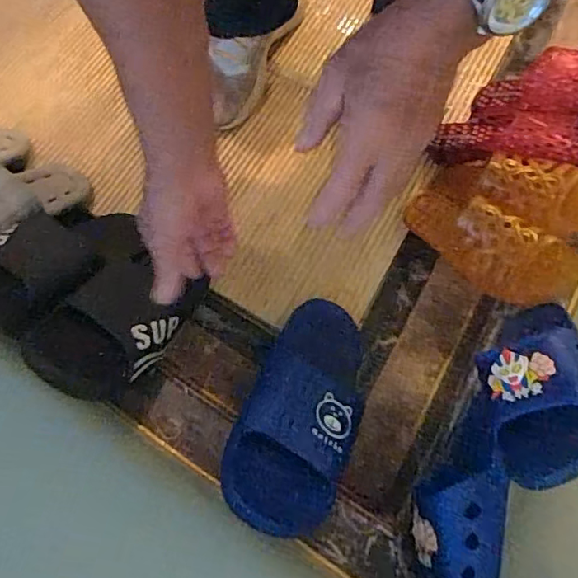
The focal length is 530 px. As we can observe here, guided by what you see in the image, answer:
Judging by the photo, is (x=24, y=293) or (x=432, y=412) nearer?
(x=24, y=293)

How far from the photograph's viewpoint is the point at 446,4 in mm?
299

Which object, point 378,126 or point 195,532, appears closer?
point 378,126

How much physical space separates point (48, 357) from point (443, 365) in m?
0.444

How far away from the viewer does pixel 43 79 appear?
75.3 centimetres

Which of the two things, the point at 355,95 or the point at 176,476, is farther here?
the point at 176,476

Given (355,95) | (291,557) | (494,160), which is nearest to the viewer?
(355,95)

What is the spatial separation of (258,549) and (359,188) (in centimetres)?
35.4

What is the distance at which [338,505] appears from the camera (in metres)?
0.554

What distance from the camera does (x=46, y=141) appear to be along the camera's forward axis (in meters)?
0.739

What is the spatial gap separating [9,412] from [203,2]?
414mm

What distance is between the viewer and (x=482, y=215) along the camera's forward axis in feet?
1.917

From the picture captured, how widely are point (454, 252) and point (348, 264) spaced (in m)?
0.132

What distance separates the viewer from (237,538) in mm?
540

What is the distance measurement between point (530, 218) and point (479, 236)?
53 millimetres

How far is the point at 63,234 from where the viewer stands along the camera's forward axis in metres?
0.576

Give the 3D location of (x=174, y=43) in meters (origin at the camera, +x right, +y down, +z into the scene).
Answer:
(-0.083, -0.179, 0.357)

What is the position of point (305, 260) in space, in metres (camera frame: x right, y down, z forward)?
(0.019, -0.042, 0.698)

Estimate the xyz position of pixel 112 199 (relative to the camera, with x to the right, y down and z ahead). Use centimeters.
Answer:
(-24.7, -12.7, 71.6)

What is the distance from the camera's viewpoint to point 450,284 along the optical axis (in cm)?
70.2

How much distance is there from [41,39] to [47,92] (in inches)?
3.63

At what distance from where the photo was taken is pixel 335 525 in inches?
21.51

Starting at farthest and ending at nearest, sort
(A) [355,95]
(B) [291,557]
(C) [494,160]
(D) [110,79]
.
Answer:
1. (D) [110,79]
2. (C) [494,160]
3. (B) [291,557]
4. (A) [355,95]
